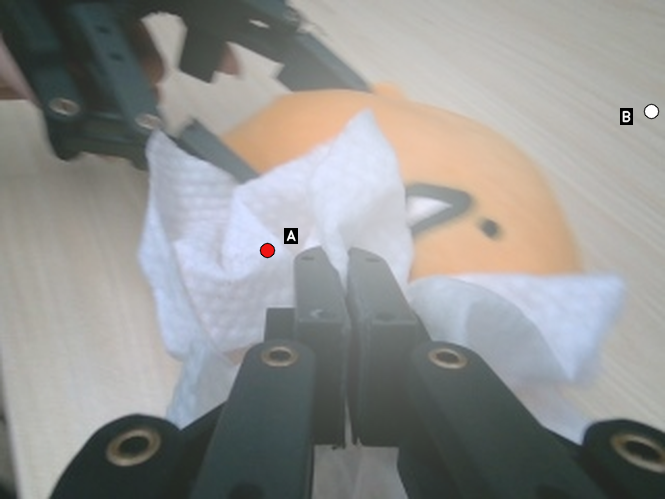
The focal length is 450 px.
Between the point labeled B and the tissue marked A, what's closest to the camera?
the tissue marked A

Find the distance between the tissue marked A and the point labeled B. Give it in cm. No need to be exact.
30 cm

